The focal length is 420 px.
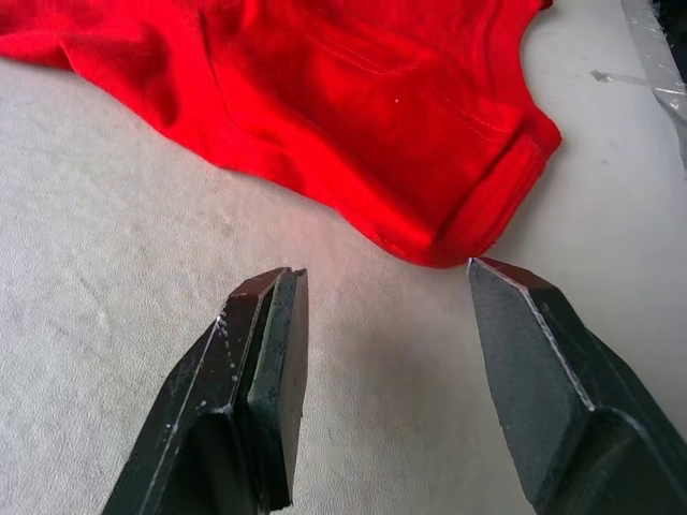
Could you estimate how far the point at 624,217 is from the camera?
146 millimetres

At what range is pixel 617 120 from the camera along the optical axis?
0.576ft

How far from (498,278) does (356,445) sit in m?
0.049

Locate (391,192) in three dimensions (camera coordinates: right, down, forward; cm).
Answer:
(1.4, -1.8, 12.6)

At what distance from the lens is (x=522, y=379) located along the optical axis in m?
0.069

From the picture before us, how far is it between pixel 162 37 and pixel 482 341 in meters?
0.155

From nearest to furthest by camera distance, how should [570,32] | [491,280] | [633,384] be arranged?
[633,384], [491,280], [570,32]

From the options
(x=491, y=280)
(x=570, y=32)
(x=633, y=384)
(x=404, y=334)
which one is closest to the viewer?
(x=633, y=384)

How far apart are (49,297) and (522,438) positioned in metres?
0.115

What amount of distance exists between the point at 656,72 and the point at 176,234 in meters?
0.226

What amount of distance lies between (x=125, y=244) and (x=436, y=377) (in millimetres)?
93

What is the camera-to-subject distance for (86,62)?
0.141 metres

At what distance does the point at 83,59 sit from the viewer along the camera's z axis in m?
0.141

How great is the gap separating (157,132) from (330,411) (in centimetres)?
10.5

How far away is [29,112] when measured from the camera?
0.134 meters

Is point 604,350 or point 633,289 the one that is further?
point 633,289

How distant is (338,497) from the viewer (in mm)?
90

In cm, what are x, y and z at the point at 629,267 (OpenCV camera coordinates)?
(9.2, 0.4, 13.4)

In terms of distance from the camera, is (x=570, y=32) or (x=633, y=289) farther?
(x=570, y=32)

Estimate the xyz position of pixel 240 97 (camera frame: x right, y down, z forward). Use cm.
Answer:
(-3.4, -5.2, 14.1)

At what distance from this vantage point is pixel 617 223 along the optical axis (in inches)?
5.64

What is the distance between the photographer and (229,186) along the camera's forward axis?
13.1cm

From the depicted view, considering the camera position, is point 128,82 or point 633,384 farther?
point 128,82
